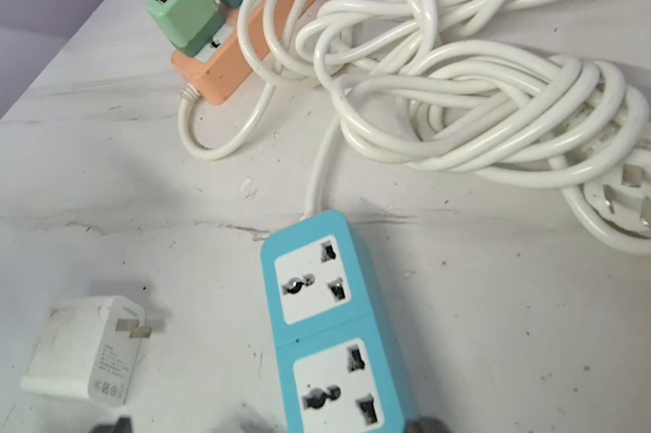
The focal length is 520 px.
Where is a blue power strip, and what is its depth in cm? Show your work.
Location: (343, 381)
Edges: (289, 430), (414, 411)
Span in the image = √((414 − 289)² + (430 − 411)²) = 126 px
Actual span ≈ 5.2 cm
Distance = focal length × actual span / span in the image = 520 × 5.2 / 126 = 21.5 cm
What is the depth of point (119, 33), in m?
0.538
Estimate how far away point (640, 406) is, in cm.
19.1
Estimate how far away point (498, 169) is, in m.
0.247
